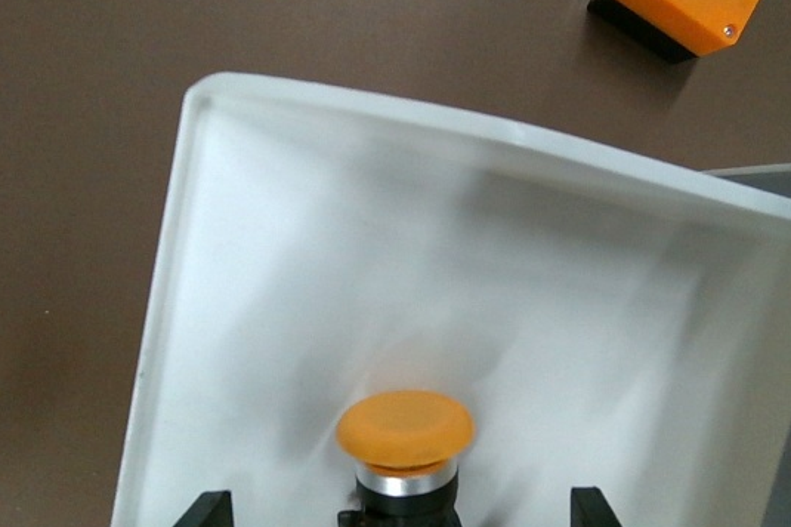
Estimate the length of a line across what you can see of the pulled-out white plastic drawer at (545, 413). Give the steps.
Actual size ≈ 17.5 cm
Edge pixels: (143, 343), (779, 454)
Size in the image = √((779 − 143)² + (454 − 343)²) = 646 px
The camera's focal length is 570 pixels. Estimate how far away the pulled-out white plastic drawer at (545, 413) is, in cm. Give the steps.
Distance from the camera = focal length × actual size / size in the image = 570 × 17.5 / 646 = 15.4 cm
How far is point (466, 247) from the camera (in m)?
0.168
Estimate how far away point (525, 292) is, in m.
0.173
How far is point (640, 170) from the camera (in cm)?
12.1
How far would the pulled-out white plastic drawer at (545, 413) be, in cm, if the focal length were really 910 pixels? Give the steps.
Distance from the camera = focal length × actual size / size in the image = 910 × 17.5 / 646 = 24.7 cm
